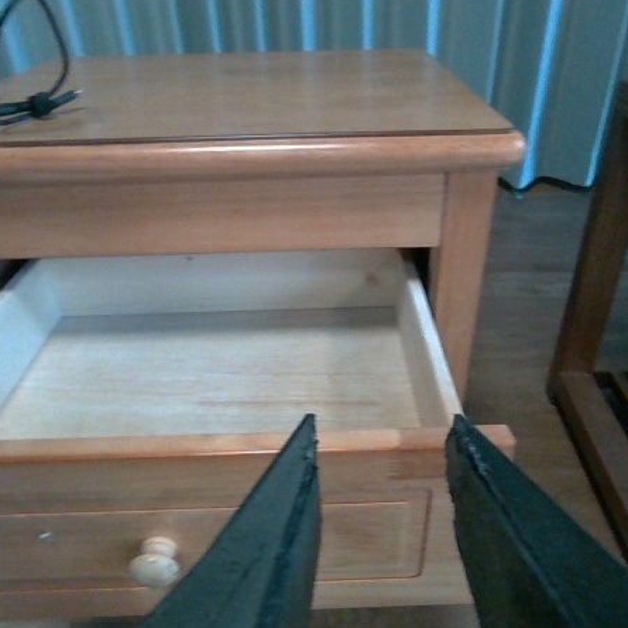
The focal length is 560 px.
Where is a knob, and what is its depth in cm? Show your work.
Position in the image: (153, 569)
Endpoints: (131, 561), (175, 561)
Apparent size = 175 − 131 = 44 px
Actual size ≈ 2.2 cm
Distance from the camera = focal length × actual size / apparent size = 560 × 2.2 / 44 = 28.0 cm
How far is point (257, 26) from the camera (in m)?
1.39
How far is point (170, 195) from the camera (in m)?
0.41
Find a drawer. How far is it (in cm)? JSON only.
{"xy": [119, 397], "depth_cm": 45.9}
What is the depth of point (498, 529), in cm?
7.5
